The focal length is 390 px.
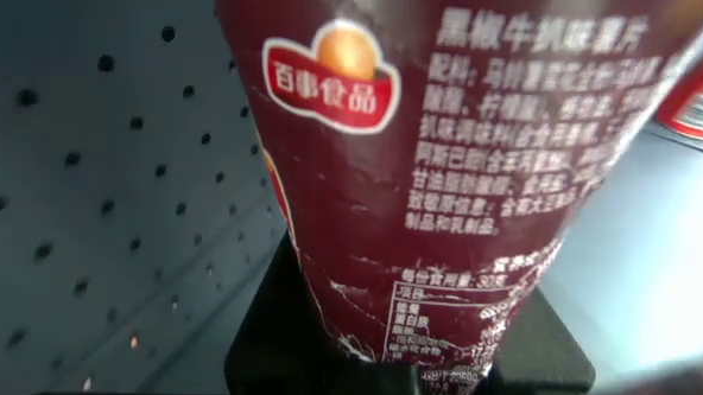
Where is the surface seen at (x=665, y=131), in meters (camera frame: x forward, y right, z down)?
(0.386, 0.312, -0.066)

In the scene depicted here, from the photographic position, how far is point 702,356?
0.24m

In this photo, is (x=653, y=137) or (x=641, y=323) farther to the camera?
(x=653, y=137)

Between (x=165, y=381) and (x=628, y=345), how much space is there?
27.2cm

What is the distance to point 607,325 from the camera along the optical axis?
251 mm

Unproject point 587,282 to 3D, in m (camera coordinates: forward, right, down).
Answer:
(0.274, 0.166, 0.060)

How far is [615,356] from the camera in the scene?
237 millimetres

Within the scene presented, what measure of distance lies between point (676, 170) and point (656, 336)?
202mm

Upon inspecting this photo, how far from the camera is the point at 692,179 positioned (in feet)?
1.19

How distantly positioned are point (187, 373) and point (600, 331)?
249 millimetres

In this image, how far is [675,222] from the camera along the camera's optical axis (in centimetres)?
32.1

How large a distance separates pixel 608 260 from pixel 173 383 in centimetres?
30.1

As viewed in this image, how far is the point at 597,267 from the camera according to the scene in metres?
0.28

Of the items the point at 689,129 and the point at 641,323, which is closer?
the point at 641,323

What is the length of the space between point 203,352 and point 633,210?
347 mm

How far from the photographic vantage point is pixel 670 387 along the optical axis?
22.6 centimetres

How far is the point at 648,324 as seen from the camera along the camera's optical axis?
0.833ft

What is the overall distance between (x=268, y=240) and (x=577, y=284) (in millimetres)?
214

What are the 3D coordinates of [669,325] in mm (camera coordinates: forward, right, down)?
(254, 209, 84)

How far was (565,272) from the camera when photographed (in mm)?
279
